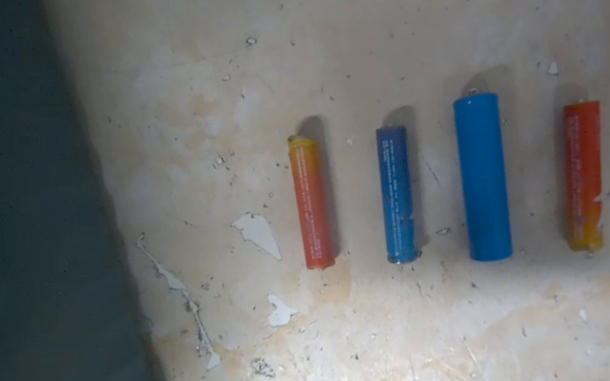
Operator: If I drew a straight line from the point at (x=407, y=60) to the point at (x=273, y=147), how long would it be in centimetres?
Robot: 5.3 centimeters
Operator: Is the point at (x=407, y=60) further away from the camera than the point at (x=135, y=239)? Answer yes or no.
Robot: no
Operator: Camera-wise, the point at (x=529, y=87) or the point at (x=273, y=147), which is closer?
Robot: the point at (x=529, y=87)
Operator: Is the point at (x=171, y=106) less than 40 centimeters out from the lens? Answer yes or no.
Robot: yes
